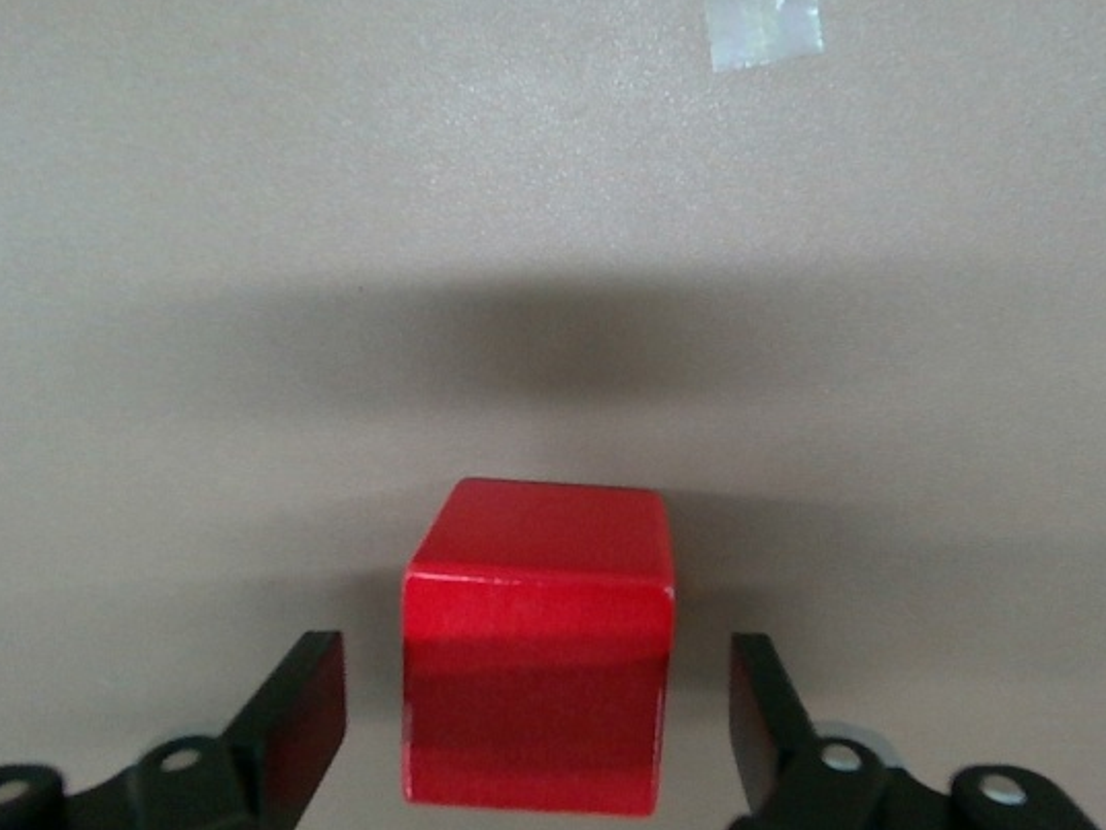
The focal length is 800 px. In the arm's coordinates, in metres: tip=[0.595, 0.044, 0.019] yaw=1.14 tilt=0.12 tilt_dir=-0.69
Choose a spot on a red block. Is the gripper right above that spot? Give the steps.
Red block: at (540, 651)
Where the gripper would land: (537, 662)
Gap right in the picture: about 0.004 m
Gap up in the picture: about 0.014 m
Picture right, in the arm's axes = (cos(yaw), sin(yaw)) = (cos(1.14), sin(1.14)) = (0.418, 0.909)
Picture up, in the arm's axes = (-sin(yaw), cos(yaw)) = (-0.909, 0.418)
Move = gap right * picture right + gap up * picture up = 0.004 * (0.418, 0.909) + 0.014 * (-0.909, 0.418) = (-0.011, 0.009) m
New position = tip + move = (0.595, 0.044) + (-0.011, 0.009) = (0.584, 0.053) m
Distance to move = sqrt((-0.011)^2 + 0.009^2) = 0.014 m
Lined up (within 0.02 m)? 0.014 < 0.02, so yes
